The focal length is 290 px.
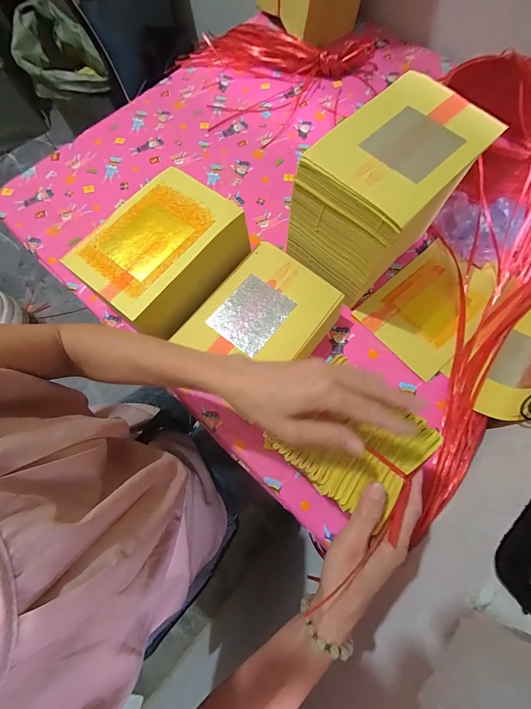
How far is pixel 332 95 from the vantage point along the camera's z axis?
0.660 metres

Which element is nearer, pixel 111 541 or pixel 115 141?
pixel 111 541

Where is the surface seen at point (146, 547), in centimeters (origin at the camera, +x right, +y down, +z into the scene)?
(-10.0, 16.2, 24.3)

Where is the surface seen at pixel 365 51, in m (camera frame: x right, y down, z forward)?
(0.224, -0.681, 0.649)

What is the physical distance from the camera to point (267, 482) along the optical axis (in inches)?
16.71

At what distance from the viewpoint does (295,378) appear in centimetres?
23.7

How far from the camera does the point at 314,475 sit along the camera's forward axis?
0.910ft

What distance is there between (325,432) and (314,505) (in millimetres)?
229

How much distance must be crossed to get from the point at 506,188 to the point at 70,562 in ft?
2.442

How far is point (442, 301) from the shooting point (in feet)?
1.653

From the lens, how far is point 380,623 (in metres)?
0.343

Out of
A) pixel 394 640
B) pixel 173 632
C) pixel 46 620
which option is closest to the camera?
pixel 46 620

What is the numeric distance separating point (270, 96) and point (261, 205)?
0.307m

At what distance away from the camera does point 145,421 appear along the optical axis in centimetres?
52.4

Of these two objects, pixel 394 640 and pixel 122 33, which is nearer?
pixel 394 640

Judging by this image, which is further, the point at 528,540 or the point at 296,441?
the point at 528,540

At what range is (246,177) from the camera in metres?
0.608

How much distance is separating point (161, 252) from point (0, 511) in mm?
328

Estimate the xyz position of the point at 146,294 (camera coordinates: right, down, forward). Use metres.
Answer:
(-0.157, -0.079, 0.381)

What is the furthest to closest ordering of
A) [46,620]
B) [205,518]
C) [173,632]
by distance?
[173,632] > [205,518] > [46,620]

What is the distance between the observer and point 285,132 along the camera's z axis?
63.0 cm

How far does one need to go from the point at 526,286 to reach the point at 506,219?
11.4 centimetres

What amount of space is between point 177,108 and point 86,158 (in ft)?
0.792
